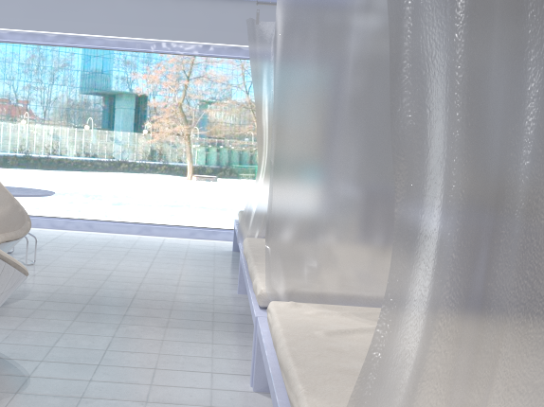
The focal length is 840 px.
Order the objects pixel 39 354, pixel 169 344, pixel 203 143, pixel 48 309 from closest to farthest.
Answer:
pixel 39 354, pixel 169 344, pixel 48 309, pixel 203 143

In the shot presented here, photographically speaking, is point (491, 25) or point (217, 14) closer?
point (491, 25)

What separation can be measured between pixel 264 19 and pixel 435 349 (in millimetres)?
7419

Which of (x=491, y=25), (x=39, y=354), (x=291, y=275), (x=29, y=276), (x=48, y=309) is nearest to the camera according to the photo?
(x=491, y=25)

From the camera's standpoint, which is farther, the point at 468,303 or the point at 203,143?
the point at 203,143

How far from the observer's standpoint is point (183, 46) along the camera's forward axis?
851 cm

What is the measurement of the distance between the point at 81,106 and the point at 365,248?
722cm

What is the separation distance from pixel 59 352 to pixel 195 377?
0.68 metres

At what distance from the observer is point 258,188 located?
575 cm

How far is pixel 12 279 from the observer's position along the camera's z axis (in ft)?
9.75

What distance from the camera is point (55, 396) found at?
321 cm

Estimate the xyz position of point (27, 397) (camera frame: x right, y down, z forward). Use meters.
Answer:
(-0.93, 0.74, 3.17)

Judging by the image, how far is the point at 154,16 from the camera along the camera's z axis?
8.33 m

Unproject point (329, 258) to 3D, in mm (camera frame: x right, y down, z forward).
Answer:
(237, 230, 3538)

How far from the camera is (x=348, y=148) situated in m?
3.51

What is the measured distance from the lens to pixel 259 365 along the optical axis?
3493mm

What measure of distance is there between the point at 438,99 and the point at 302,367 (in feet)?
4.20

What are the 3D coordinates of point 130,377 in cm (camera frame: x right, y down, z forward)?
(-60, 73, 355)

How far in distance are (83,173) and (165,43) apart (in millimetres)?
2423

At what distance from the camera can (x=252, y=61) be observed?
5668 millimetres

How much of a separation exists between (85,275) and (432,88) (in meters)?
4.93

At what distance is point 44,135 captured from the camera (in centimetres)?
1008

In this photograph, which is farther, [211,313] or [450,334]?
[211,313]
